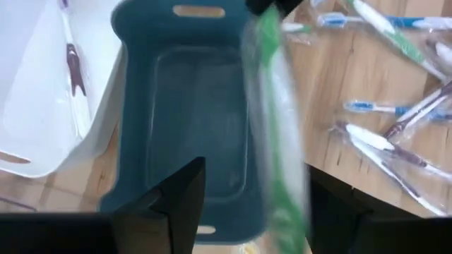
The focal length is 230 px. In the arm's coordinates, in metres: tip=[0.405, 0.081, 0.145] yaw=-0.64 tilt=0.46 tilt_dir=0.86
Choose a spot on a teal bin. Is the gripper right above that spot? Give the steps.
Teal bin: at (184, 123)
Where the gripper would land: (230, 157)
Gap right in the image ≈ -0.052 m
Gap up in the image ≈ 0.038 m
Image right, in the arm's axes = (cos(yaw), sin(yaw)) = (cos(-0.64), sin(-0.64)) = (0.802, -0.597)
Image up, in the arm's axes = (-sin(yaw), cos(yaw)) = (0.597, 0.802)
Move = gap right · image right + gap up · image up = -0.052 · (0.802, -0.597) + 0.038 · (0.597, 0.802) = (-0.019, 0.062) m
Target = tip + move = (0.405, 0.081) + (-0.019, 0.062) = (0.386, 0.143) m
Distance to move = √((-0.019)² + 0.062²) = 0.065 m
Lined up (within 0.02 m)? 0.065 ≥ 0.02, so no
